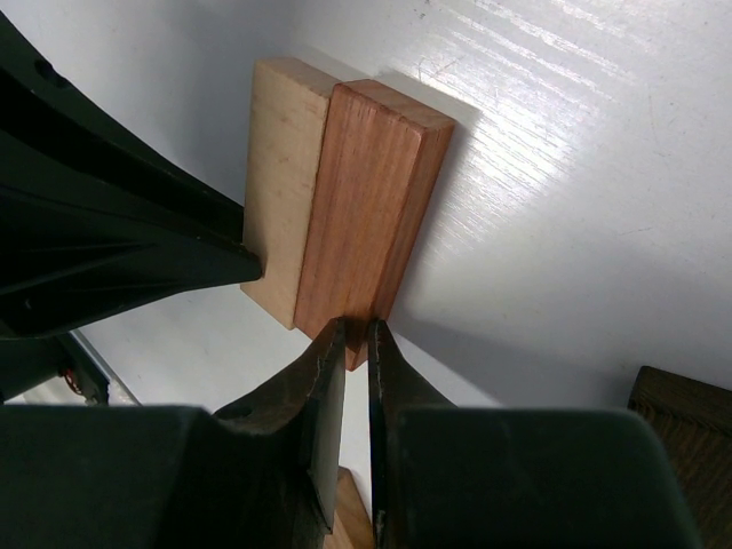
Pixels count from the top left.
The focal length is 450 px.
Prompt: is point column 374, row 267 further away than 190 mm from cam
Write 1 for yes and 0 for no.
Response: 0

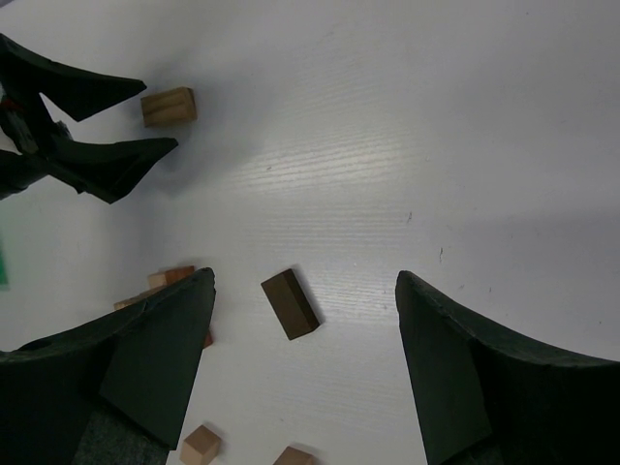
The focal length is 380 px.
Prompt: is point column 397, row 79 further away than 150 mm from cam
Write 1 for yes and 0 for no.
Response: 1

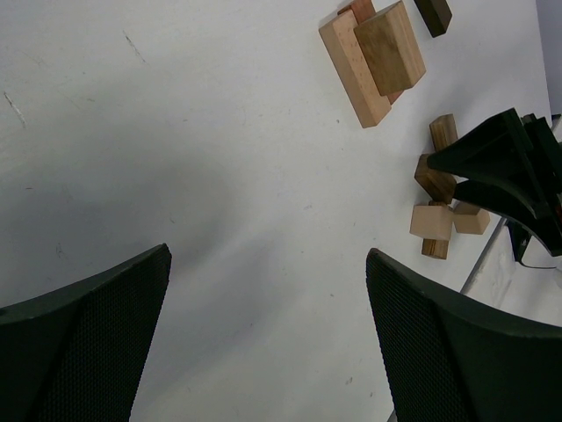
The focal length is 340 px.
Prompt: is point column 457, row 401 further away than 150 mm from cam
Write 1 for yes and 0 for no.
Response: 0

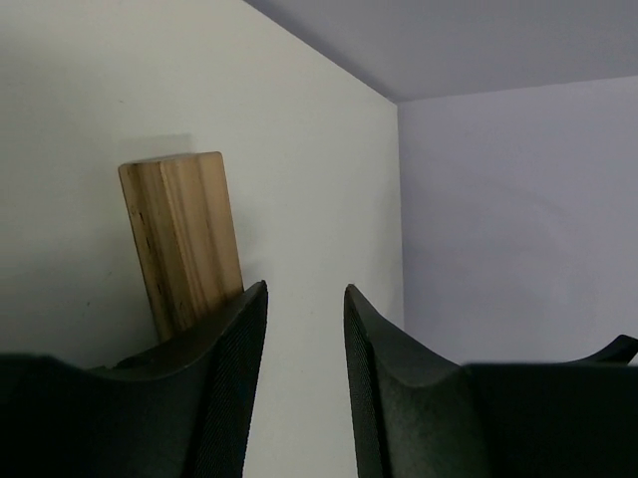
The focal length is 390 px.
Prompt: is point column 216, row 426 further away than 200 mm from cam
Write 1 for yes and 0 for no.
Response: 0

